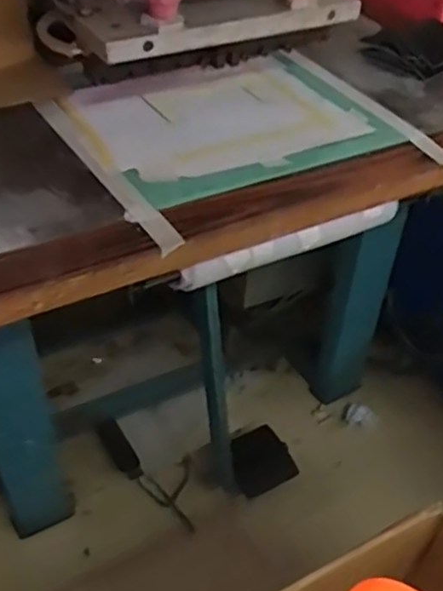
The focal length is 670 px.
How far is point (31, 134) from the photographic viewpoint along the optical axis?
2.297 feet

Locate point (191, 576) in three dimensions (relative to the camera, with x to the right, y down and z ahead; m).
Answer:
(-0.054, 0.503, 1.142)

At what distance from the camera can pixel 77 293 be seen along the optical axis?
0.567 metres

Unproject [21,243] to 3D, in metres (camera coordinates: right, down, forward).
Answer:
(-0.172, -0.043, 0.585)

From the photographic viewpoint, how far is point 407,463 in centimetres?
138.2

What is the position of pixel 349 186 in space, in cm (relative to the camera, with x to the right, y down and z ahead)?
(13.0, -10.8, 69.5)

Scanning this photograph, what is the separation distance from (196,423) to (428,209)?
0.599m

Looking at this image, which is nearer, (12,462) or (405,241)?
(12,462)

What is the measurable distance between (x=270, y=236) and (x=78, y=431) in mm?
791

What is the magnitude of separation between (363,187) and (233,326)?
0.732 metres

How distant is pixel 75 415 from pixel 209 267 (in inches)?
30.41

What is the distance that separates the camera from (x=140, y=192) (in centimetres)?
64.2

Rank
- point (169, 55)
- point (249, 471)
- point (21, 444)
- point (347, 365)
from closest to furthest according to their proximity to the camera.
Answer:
point (169, 55) → point (21, 444) → point (249, 471) → point (347, 365)

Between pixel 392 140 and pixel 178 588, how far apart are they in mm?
821

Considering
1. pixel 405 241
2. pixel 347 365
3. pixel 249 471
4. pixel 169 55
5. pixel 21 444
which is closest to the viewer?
pixel 169 55

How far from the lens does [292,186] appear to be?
2.246 ft

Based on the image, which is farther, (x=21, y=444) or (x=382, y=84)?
(x=21, y=444)

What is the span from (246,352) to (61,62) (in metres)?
0.786

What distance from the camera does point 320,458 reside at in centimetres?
132.2

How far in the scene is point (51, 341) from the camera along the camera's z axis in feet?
4.754

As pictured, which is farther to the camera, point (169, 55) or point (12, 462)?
point (12, 462)

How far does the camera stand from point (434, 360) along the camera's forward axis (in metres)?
1.394

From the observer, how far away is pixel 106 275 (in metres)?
0.570
